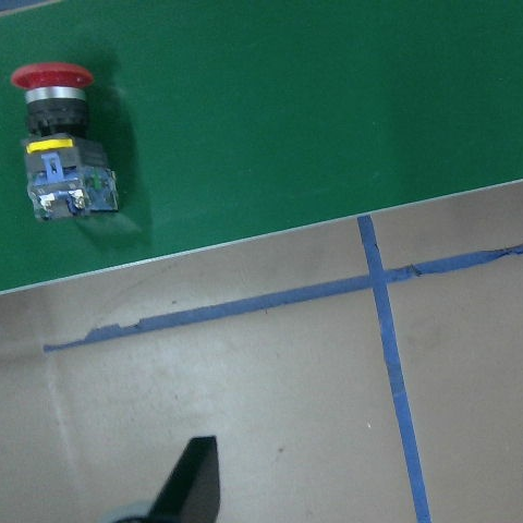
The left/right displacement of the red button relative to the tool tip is 15.9 centimetres to the left.
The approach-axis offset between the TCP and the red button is 12.2 centimetres.
